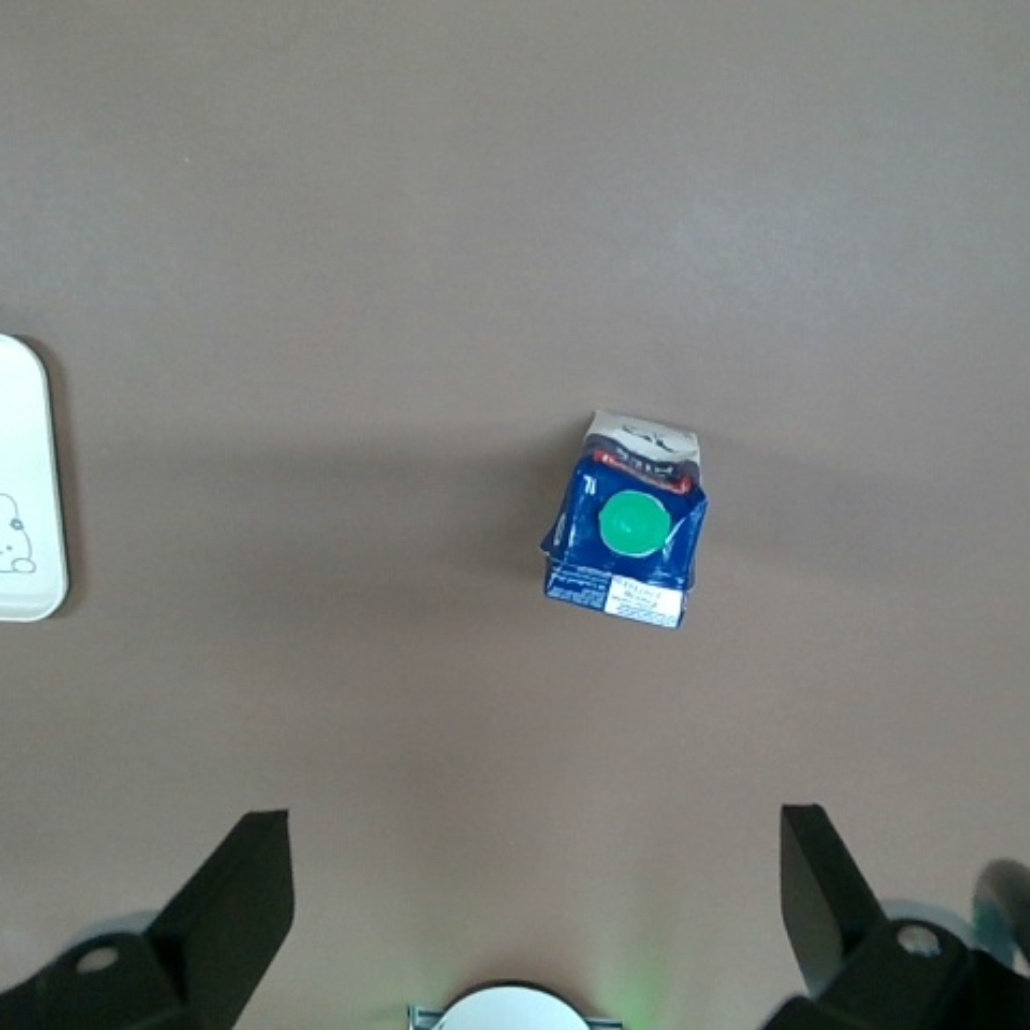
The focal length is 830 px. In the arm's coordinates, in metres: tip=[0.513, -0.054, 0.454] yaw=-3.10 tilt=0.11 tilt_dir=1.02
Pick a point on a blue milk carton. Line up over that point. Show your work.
Blue milk carton: at (621, 541)
Spot straight below the gripper: (595, 532)
Error right in the image ~ 0.014 m
Error up in the image ~ -0.005 m
Image right, in the arm's axes = (cos(yaw), sin(yaw)) = (cos(-3.10), sin(-3.10)) = (-0.999, -0.042)
Image up, in the arm's axes = (-sin(yaw), cos(yaw)) = (0.042, -0.999)
Move = error right * image right + error up * image up = 0.014 * (-0.999, -0.042) + (-0.005) * (0.042, -0.999) = (-0.014, 0.004) m
Goal = tip + move = (0.513, -0.054) + (-0.014, 0.004) = (0.499, -0.050) m
Distance to move = sqrt((-0.014)**2 + 0.004**2) = 0.015 m
Already lined up (within 0.02 m)? 0.015 < 0.02, so yes
